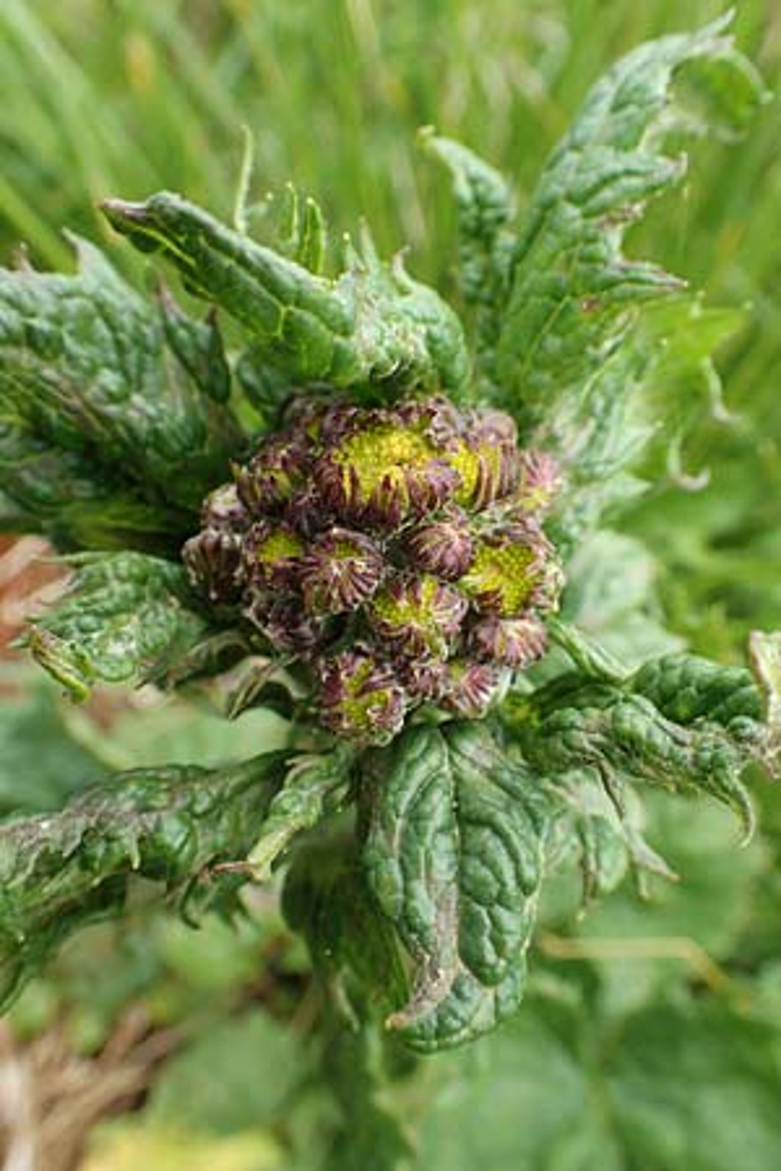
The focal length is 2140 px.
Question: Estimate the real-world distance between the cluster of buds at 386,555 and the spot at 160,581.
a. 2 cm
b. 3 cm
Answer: b

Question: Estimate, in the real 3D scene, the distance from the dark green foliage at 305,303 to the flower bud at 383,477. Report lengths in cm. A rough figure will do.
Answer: 2 cm

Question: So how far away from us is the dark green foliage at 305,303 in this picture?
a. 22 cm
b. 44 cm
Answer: a

